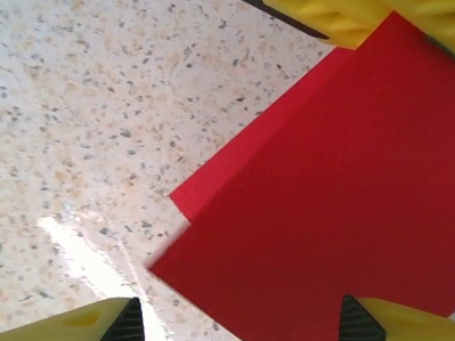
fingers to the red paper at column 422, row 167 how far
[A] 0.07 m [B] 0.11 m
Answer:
A
